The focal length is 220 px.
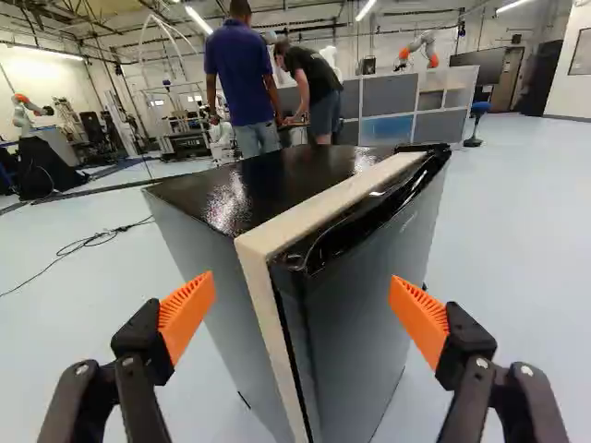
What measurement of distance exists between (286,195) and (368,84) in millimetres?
3626

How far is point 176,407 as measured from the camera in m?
0.76

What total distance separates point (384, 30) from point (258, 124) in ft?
22.82

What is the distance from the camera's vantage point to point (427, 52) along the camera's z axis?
10.439 feet

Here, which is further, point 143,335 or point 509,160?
point 509,160

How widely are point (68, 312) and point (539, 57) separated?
32.512 feet

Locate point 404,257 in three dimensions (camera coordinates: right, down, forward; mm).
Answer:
(173, 45, 378)

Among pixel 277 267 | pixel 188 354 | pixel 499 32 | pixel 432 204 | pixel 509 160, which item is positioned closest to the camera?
pixel 277 267

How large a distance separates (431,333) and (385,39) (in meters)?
8.55

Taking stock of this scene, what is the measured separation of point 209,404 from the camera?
75.5cm

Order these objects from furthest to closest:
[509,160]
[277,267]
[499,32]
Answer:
[499,32] → [509,160] → [277,267]

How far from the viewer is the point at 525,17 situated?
5463 mm

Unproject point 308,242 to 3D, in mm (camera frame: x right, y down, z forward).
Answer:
(4, 11, 203)

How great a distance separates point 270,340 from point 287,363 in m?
0.04

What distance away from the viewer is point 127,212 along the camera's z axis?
257.6 centimetres

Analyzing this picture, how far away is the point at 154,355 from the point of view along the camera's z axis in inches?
4.29

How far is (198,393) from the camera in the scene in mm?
789

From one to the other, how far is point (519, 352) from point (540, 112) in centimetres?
807.5

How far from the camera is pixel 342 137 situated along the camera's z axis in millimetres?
3451

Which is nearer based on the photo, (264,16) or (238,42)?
(238,42)

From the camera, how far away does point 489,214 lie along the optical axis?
1.75 meters

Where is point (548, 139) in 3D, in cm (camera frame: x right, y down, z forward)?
(415.8, -155.2, 361.2)

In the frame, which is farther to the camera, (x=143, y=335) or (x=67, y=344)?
(x=67, y=344)
